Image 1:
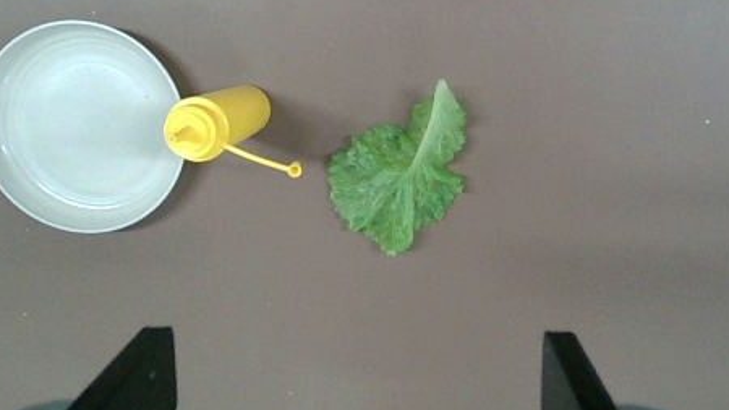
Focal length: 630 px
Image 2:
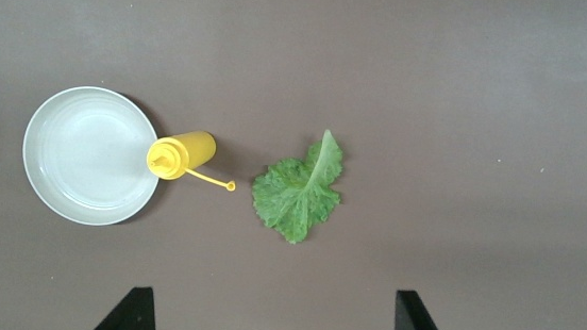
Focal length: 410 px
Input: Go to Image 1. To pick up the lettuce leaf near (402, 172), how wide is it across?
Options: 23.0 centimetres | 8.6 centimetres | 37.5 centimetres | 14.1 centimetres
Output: 14.1 centimetres
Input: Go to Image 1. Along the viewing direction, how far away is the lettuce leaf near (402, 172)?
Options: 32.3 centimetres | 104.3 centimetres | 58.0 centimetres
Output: 58.0 centimetres
